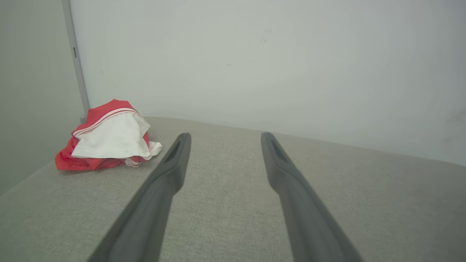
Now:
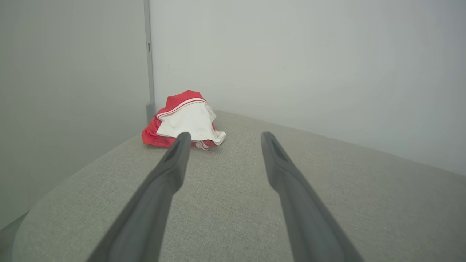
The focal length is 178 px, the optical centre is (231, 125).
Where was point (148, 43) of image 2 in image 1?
[73, 48]
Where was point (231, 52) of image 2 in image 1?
[170, 53]
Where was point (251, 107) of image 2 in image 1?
[199, 111]
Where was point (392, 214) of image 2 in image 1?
[329, 205]
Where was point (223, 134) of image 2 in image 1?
[158, 145]
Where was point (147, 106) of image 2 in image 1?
[82, 120]
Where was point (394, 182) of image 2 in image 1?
[331, 171]
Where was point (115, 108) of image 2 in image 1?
[38, 127]
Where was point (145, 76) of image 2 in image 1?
[73, 86]
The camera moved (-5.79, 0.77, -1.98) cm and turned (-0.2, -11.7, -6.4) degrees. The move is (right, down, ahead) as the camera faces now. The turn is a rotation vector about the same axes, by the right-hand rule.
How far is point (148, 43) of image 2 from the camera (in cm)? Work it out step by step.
In image 1: (73, 48)
Lens distortion: too large to triangulate
Depth by eye ≈ 77.4 cm
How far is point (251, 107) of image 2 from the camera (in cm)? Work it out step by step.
In image 1: (199, 111)
Lens distortion: small
Without the rotation = (199, 111) rotated by (0.2, 11.7, 6.4) degrees = (237, 109)
Parallax in x = 237 − 251 = -14 px
Pixels from centre = 237 − 231 = 6 px
Depth = (focal length × move right − pixels from centre × move ahead) ÷ parallax = (178 × (-5.79) − 6 × (-1.98)) ÷ (-14) = (-1030.62 − (-11.88)) ÷ (-14) = -1018.74 ÷ (-14) = 72.8 cm
